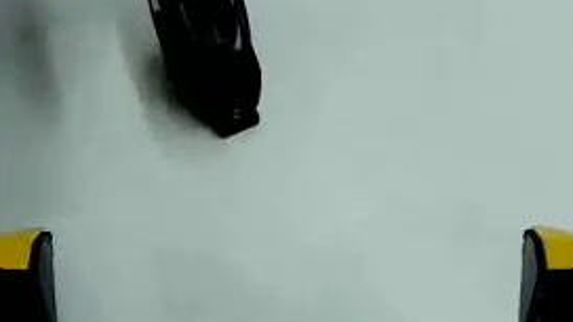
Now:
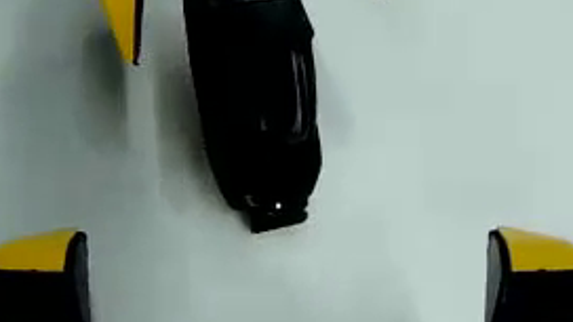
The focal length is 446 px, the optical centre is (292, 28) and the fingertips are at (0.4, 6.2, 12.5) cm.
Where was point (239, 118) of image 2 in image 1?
[194, 41]
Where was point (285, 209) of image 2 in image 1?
[242, 115]
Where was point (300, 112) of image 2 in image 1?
[239, 34]
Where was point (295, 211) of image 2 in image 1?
[250, 115]
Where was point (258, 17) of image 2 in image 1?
out of view
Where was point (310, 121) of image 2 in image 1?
[248, 42]
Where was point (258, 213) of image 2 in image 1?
[221, 123]
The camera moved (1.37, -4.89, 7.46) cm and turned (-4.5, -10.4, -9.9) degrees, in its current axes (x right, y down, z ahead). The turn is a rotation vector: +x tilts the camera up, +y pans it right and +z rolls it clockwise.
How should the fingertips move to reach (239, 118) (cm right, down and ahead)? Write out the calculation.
In image 1: (194, 41)
Lens distortion: small
With the camera's turn undone = (194, 41) rotated by (4.5, 10.4, 9.9) degrees = (278, -4)
Disparity in y = -4 - 118 = -122 px
Pixels from centre = -4 - 28 = -32 px
Depth = (focal length * move down - pixels from centre * move ahead) / disparity = (446 * (-4.89) - (-32) * 7.46) / (-122) = (-2180.94 - (-238.72)) / (-122) = -1942.22 / (-122) = 15.9 cm
Right of the camera = (x - centre x) * depth / focal length = (239 - 292) * 15.9 / 446 = -1.9 cm
Down from the camera = (y - centre y) * depth / focal length = (118 - 28) * 15.9 / 446 = 3.2 cm
Offset = (right, down, depth) - fingertips = (-1.9, 3.2, 15.9) - (0.4, 6.2, 12.5) = (-2.3, -3.0, 3.4) cm
Between the fingers? no
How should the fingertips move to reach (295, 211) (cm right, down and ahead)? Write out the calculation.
In image 1: (250, 115)
Lens distortion: too large to triangulate
Depth by eye ≈ 16.7 cm
Right of the camera ≈ 0.1 cm
Down from the camera ≈ 7.3 cm
Offset = (right, down, depth) - fingertips = (0.1, 7.3, 16.7) - (0.4, 6.2, 12.5) = (-0.3, 1.1, 4.2) cm
Between the fingers? no
